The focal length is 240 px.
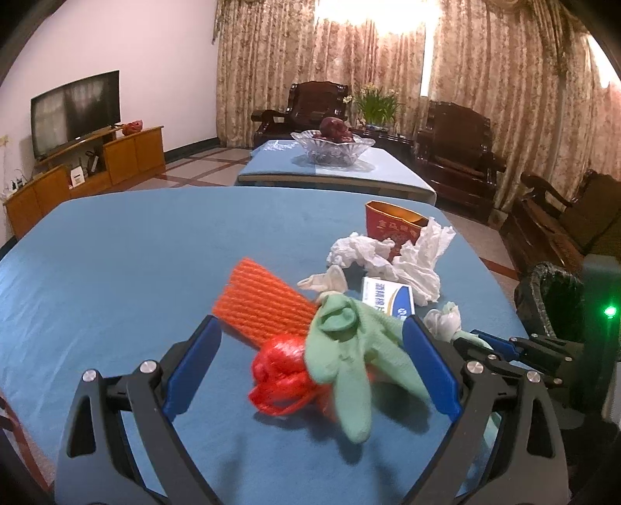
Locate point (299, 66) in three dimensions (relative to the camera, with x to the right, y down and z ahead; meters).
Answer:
(-0.163, -2.416, 2.356)

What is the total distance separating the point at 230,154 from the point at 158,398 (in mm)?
3471

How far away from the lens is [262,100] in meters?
2.817

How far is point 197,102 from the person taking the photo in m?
2.792

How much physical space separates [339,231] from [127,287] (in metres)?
0.333

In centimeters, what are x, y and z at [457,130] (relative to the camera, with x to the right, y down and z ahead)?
(149.1, -127.8, 188.2)

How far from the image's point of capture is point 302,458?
0.126m

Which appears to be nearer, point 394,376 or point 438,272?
point 394,376

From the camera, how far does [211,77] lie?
9.095 feet

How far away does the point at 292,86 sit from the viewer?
2.410 m

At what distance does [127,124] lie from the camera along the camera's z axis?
5.794ft

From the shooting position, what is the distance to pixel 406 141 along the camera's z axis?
1859 millimetres

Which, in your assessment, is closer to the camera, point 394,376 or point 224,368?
point 394,376

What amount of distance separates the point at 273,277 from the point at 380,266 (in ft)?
0.379

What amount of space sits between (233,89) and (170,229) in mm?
3671

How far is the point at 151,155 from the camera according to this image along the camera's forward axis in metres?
2.167

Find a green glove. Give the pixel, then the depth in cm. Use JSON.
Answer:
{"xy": [349, 350], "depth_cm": 16.1}

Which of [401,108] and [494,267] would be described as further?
[401,108]
